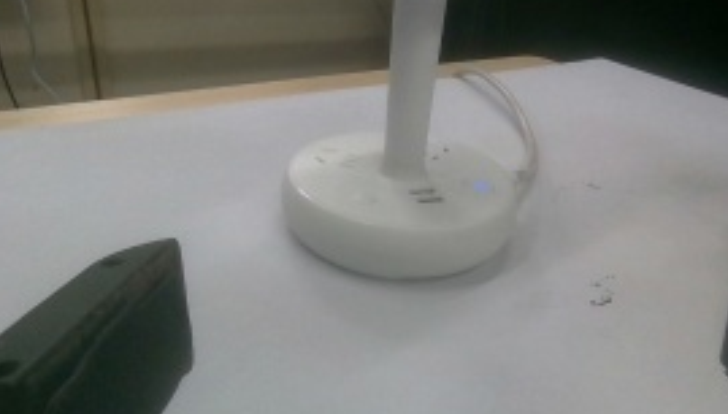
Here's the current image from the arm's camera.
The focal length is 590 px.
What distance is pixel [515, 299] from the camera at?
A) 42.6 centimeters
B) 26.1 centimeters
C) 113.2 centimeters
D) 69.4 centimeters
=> B)
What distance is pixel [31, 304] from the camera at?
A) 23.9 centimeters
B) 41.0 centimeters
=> A)
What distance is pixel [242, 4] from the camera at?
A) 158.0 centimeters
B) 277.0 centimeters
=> A)
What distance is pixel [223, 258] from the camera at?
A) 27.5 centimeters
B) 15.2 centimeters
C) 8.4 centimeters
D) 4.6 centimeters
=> A)
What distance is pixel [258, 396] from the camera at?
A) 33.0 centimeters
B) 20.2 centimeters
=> B)
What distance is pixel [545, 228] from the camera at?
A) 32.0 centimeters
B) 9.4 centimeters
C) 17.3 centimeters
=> A)
